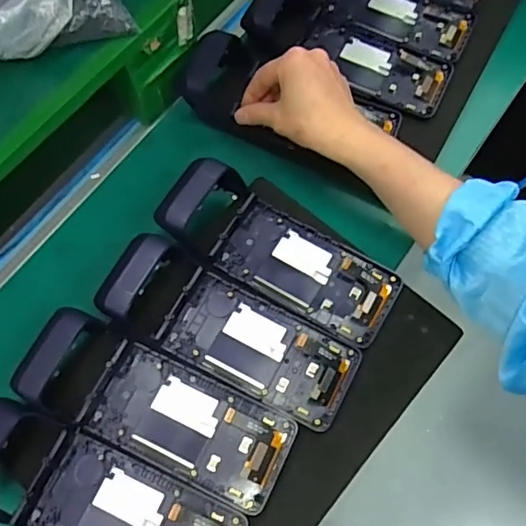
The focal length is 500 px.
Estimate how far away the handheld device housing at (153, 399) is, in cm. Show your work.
Edge pixels: (34, 346), (280, 473)
True size: about 22.7 cm
Size in the image = sqrt((280 - 34)^2 + (473 - 346)^2) = 277 px
Depth = focal length * true size / size in the image = 500 * 22.7 / 277 = 41.0 cm
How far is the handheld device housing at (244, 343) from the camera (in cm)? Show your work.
Edge pixels: (115, 264), (342, 400)
True size: about 22.8 cm
Size in the image = sqrt((342 - 115)^2 + (400 - 264)^2) = 265 px
Depth = focal length * true size / size in the image = 500 * 22.8 / 265 = 43.0 cm
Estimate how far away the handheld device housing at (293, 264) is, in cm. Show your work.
Edge pixels: (172, 186), (382, 324)
True size: about 22.8 cm
Size in the image = sqrt((382 - 172)^2 + (324 - 186)^2) = 251 px
Depth = focal length * true size / size in the image = 500 * 22.8 / 251 = 45.4 cm
